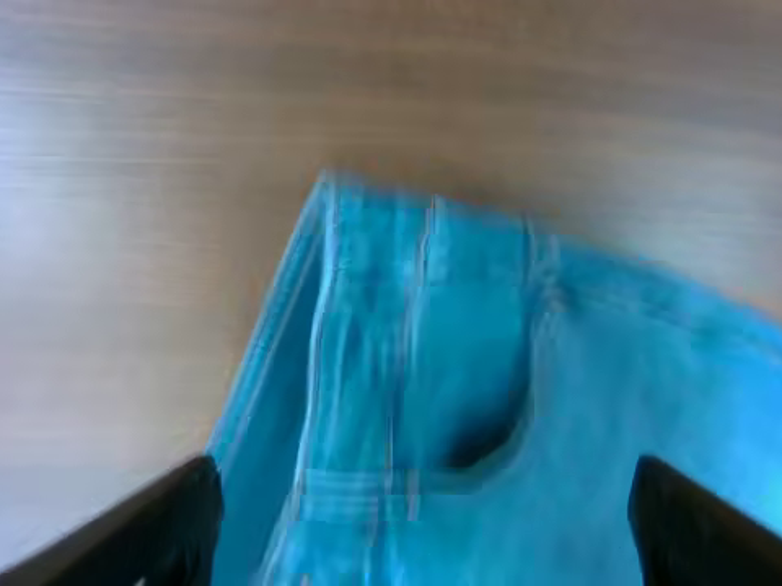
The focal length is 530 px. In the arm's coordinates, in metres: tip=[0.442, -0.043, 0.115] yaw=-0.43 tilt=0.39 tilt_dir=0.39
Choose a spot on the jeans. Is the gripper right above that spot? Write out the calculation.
Jeans: pixel (447, 358)
Spot straight below the gripper: (348, 331)
Gap right in the picture ≈ 0.041 m
Gap up in the picture ≈ -0.015 m
Picture right, in the arm's axes = (cos(yaw), sin(yaw)) = (cos(-0.43), sin(-0.43)) = (0.909, -0.417)
Picture up, in the arm's axes = (-sin(yaw), cos(yaw)) = (0.417, 0.909)
Move = gap right × picture right + gap up × picture up = 0.041 × (0.909, -0.417) + (-0.015) × (0.417, 0.909) = (0.031, -0.031) m
Target = tip + move = (0.442, -0.043) + (0.031, -0.031) = (0.473, -0.074) m
Distance to move = √(0.031² + (-0.031)²) = 0.044 m
Lined up (within 0.02 m)? 0.044 ≥ 0.02, so no
